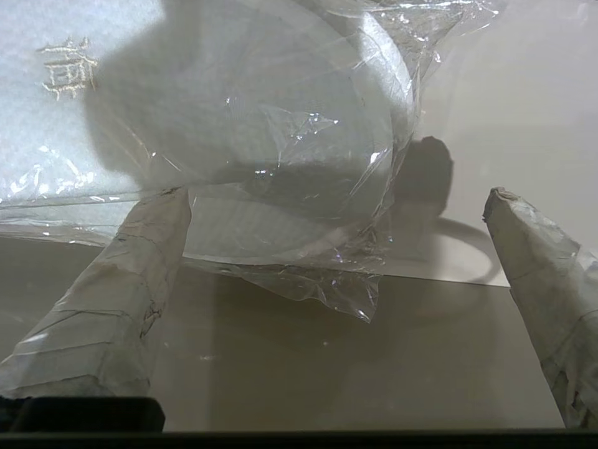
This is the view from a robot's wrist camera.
Query: More than 6.7 centimetres between the camera and the slippers @ (217, 111)?
Result: Yes.
Query: What depth would a depth sensor at the camera report for the spot at (223, 168) (centimetres)? Use a full sentence.
Result: The range from the camera to the spot at (223, 168) is 14.7 centimetres.
Query: Using depth, how far is the spot at (335, 176) from the slippers @ (217, 111) (centimetres)? Use a full sentence.
Result: From the spot at (335, 176) to the slippers @ (217, 111) it is 4.7 centimetres.
